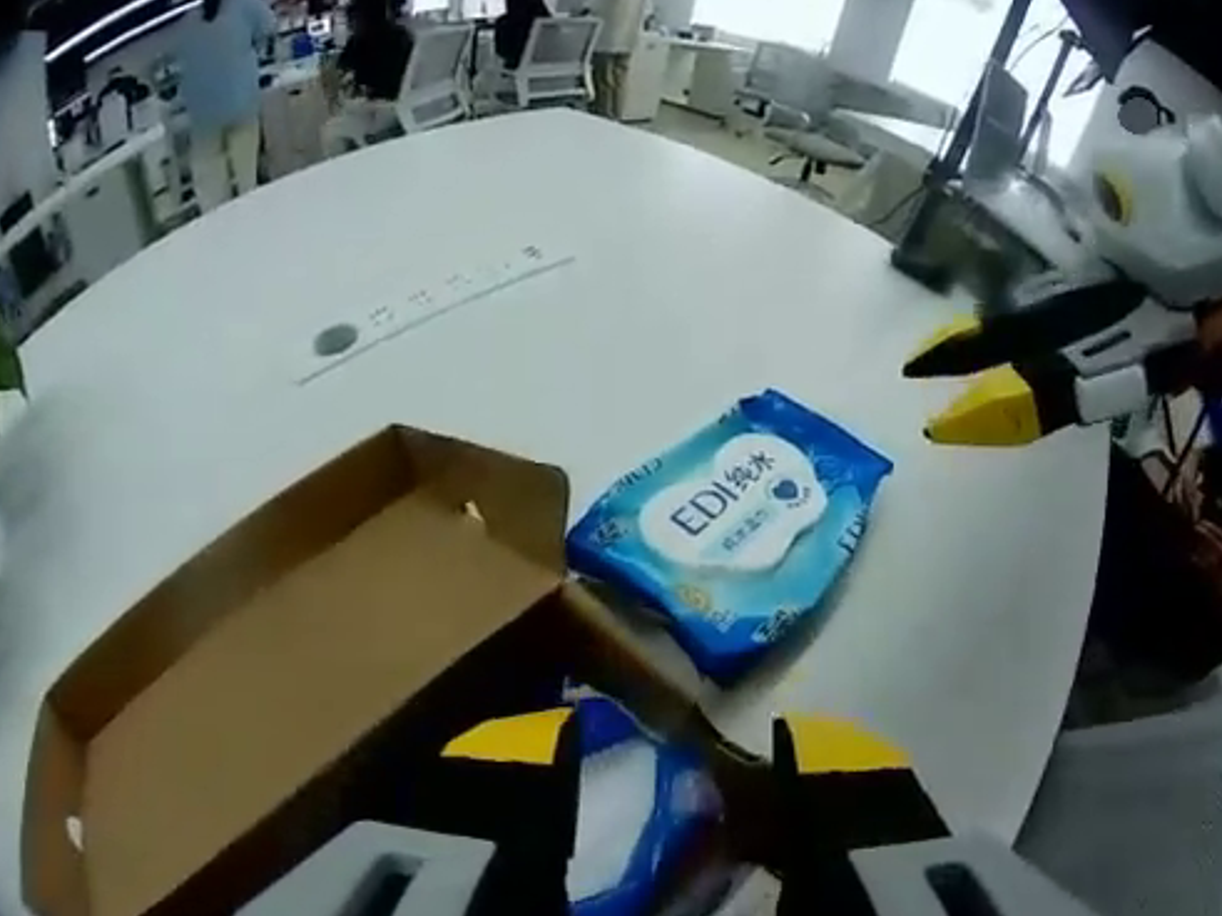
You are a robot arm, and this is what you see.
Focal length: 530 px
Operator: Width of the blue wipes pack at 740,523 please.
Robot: It measures about 11.4 centimeters.
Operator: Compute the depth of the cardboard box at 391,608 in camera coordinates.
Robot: That's 18.3 centimeters.
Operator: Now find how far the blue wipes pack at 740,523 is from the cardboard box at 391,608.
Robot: Estimated: 16.9 centimeters.
